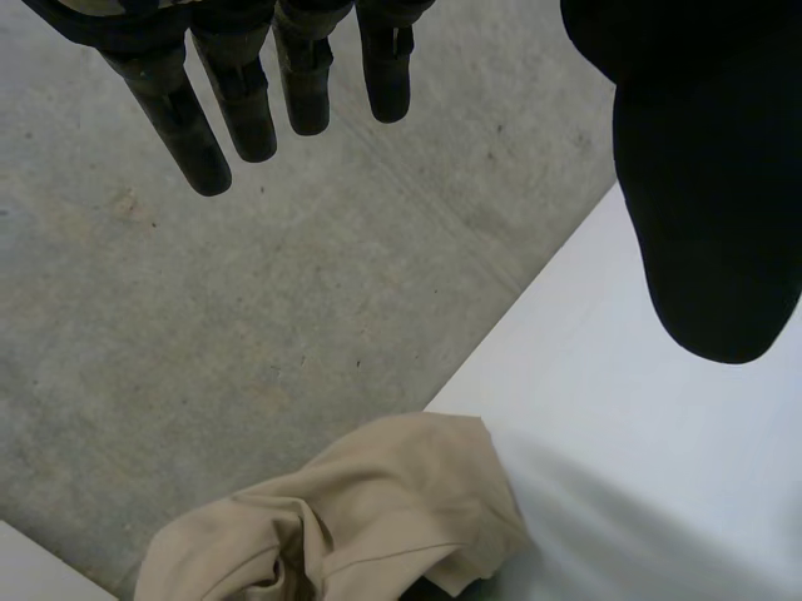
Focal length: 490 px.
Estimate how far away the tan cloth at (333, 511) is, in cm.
31.9
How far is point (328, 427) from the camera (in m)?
0.587
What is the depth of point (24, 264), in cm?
50.8
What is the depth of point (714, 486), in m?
0.237
